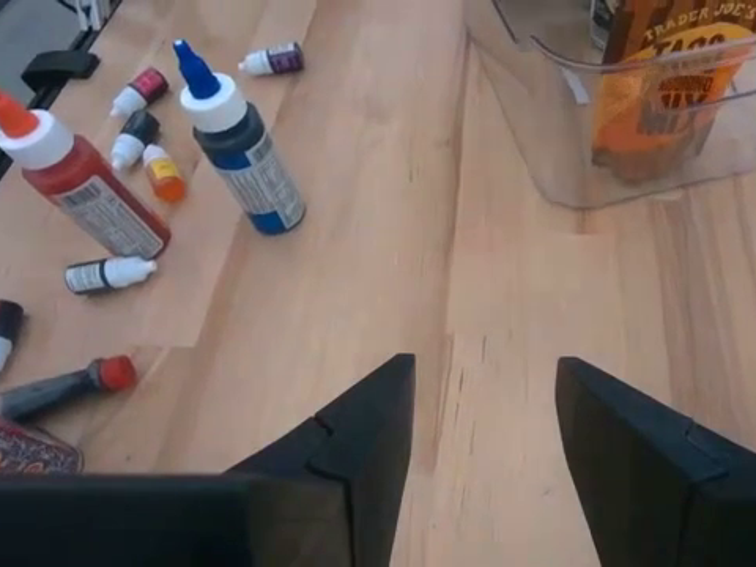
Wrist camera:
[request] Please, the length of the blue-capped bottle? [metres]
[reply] 0.115 m
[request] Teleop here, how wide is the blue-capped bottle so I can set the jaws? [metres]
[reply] 0.032 m
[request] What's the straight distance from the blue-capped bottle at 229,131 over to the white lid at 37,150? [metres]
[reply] 0.089 m
